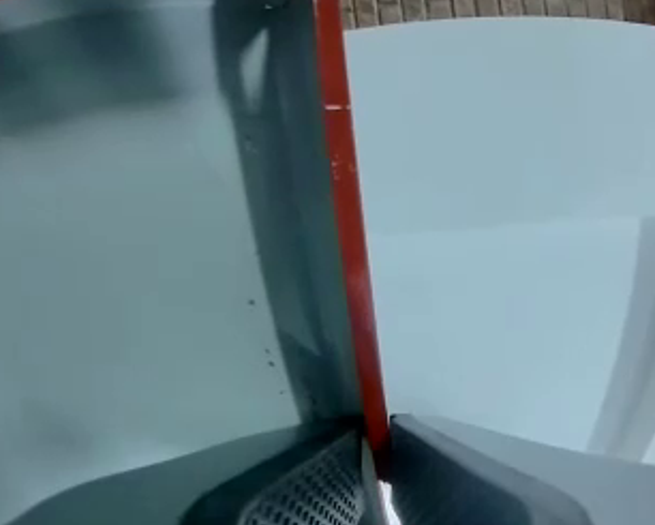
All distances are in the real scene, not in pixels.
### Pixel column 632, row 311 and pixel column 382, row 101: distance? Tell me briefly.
roughly 952 millimeters

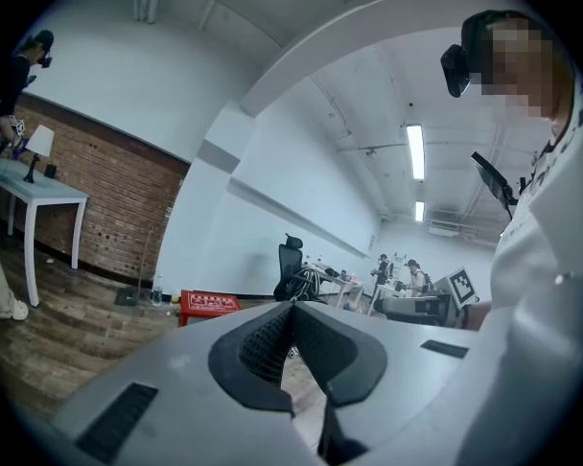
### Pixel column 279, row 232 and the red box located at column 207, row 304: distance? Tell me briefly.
roughly 1589 millimeters

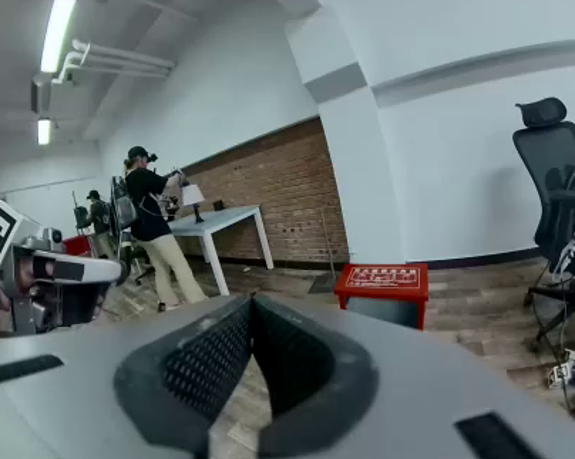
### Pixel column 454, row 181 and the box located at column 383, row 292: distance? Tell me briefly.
roughly 1172 millimeters

